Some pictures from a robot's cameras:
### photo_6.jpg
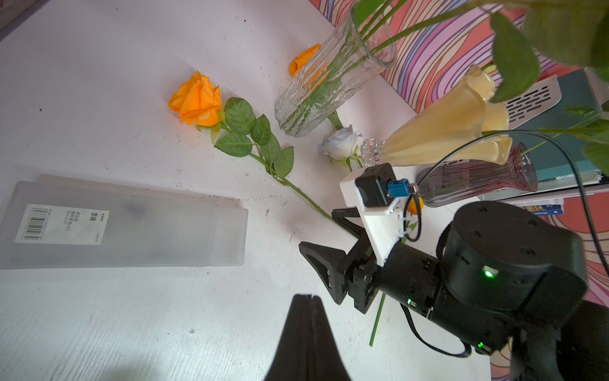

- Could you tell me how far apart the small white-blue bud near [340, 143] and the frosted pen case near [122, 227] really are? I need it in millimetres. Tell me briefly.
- 321 mm
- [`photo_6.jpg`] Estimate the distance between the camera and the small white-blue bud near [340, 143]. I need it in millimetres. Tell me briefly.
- Estimated at 383 mm.
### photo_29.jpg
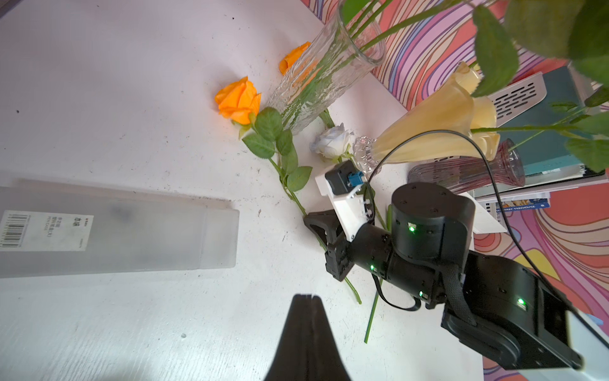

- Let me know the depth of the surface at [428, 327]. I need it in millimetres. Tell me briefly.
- Estimated at 503 mm.
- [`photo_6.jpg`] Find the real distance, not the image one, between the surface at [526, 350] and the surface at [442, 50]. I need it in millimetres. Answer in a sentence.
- My estimate is 615 mm.
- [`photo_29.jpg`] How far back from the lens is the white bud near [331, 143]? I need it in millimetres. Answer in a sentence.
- The camera is 384 mm from the white bud near [331, 143].
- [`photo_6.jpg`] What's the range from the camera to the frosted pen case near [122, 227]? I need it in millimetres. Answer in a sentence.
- Its depth is about 218 mm.
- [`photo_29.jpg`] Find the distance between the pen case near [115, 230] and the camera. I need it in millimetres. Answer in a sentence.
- The pen case near [115, 230] sits about 215 mm away.
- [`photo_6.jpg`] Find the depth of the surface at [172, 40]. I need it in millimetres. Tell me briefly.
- About 306 mm.
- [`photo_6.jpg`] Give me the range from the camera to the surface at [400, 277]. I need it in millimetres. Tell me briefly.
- Depth: 220 mm.
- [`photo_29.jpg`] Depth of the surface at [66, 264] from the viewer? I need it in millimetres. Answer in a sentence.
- It's 192 mm away.
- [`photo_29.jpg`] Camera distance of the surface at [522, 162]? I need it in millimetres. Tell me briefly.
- Around 484 mm.
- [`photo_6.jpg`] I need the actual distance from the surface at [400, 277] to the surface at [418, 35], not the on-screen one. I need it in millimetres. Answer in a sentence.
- I'd say 573 mm.
